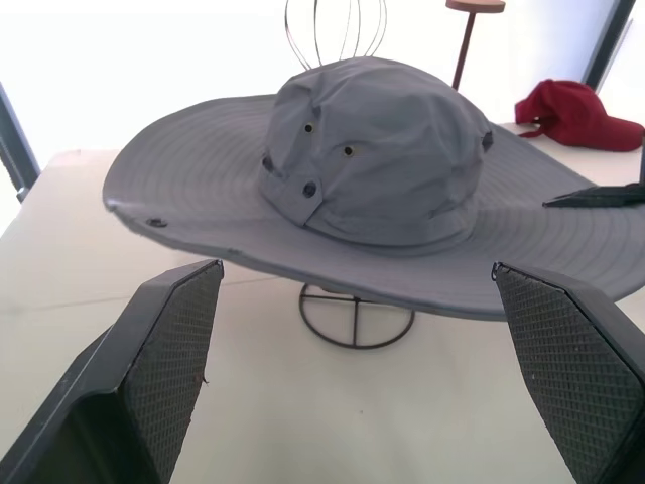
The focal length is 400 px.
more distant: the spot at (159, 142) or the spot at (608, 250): The spot at (159, 142).
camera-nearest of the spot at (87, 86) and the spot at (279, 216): The spot at (279, 216).
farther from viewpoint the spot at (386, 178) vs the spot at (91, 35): The spot at (91, 35).
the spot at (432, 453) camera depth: 25 cm.
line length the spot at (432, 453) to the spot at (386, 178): 18 cm.
